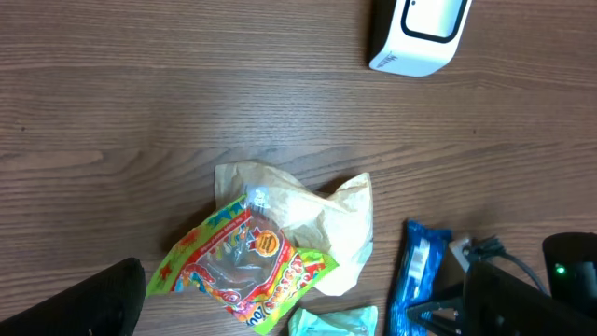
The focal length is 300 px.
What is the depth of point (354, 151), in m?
0.39
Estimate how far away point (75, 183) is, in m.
0.32
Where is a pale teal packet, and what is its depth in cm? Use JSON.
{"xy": [353, 322], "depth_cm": 37.8}
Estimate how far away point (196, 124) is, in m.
0.34
